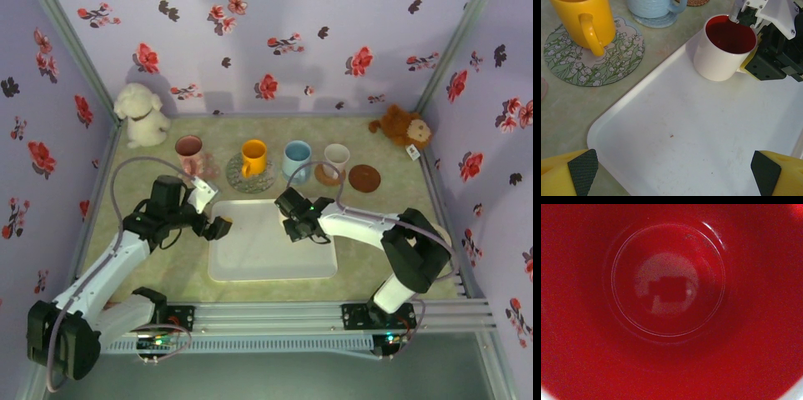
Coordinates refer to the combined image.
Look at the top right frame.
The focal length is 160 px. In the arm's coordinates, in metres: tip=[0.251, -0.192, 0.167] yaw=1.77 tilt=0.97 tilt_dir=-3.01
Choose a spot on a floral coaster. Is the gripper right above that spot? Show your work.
Floral coaster: at (565, 57)
Spot straight below the gripper: (663, 164)
Offset right in the image ≈ -0.183 m
Offset up in the image ≈ 0.173 m
Image right, in the arm's axes = (cos(yaw), sin(yaw)) = (cos(1.77), sin(1.77)) = (-0.198, 0.980)
Image up, in the arm's axes = (-sin(yaw), cos(yaw)) = (-0.980, -0.198)
Move = offset right × image right + offset up × image up = -0.183 × (-0.198, 0.980) + 0.173 × (-0.980, -0.198) = (-0.133, -0.214) m
Target = tip + move = (0.251, -0.192) + (-0.133, -0.214) = (0.118, -0.406) m
Length of the move = √((-0.133)² + (-0.214)²) = 0.252 m
Lined up (within 0.02 m)? 0.252 ≥ 0.02, so no
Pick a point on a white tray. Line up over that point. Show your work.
White tray: at (676, 122)
Spot straight below the gripper: (663, 164)
Offset right in the image ≈ 0.018 m
Offset up in the image ≈ 0.063 m
Image right, in the arm's axes = (cos(yaw), sin(yaw)) = (cos(1.77), sin(1.77)) = (-0.198, 0.980)
Image up, in the arm's axes = (-sin(yaw), cos(yaw)) = (-0.980, -0.198)
Move = offset right × image right + offset up × image up = 0.018 × (-0.198, 0.980) + 0.063 × (-0.980, -0.198) = (-0.065, 0.005) m
Target = tip + move = (0.251, -0.192) + (-0.065, 0.005) = (0.186, -0.187) m
Length of the move = √((-0.065)² + 0.005²) = 0.065 m
Lined up to begin with (within 0.02 m)? 0.065 ≥ 0.02, so no
